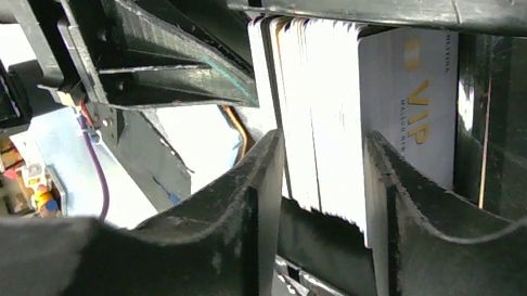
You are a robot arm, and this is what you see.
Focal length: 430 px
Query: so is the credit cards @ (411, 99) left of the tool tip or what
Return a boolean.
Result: False
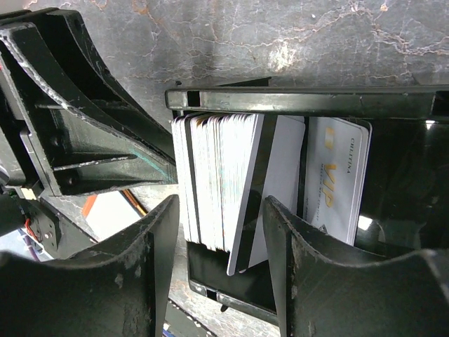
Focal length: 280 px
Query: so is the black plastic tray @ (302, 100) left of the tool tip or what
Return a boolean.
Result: False
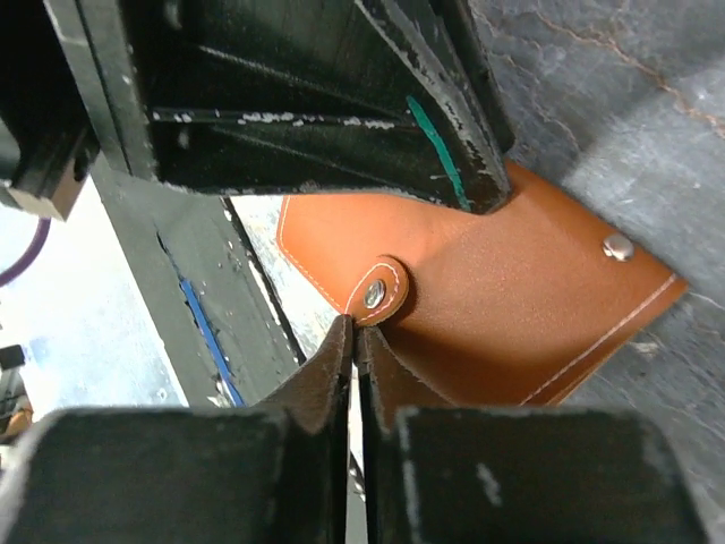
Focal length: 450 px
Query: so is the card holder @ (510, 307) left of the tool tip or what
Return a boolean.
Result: False
